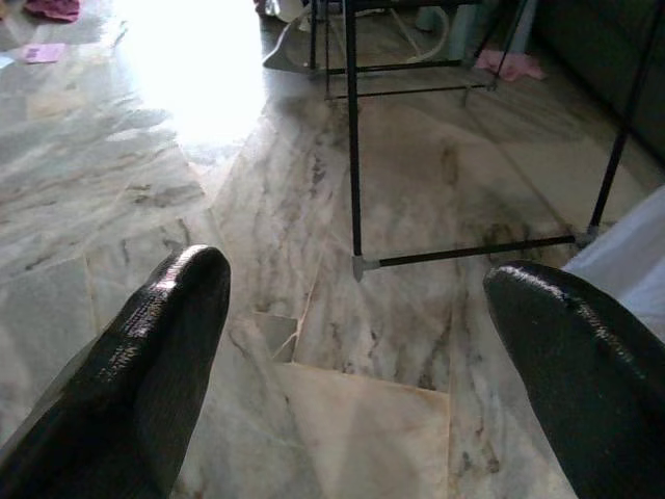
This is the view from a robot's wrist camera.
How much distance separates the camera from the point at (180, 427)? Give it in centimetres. About 7.4 cm from the camera.
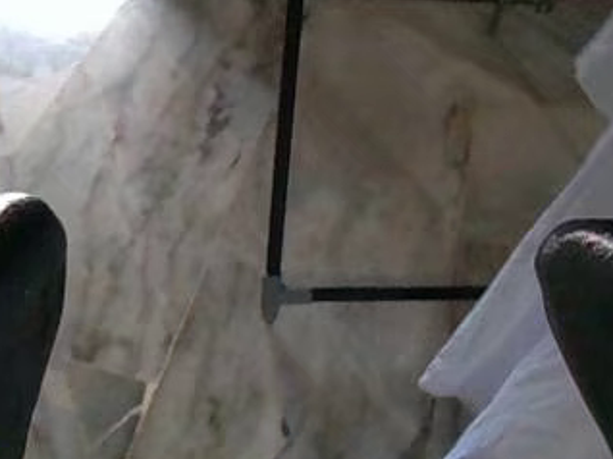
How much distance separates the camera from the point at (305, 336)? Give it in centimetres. About 93.0 cm from the camera.
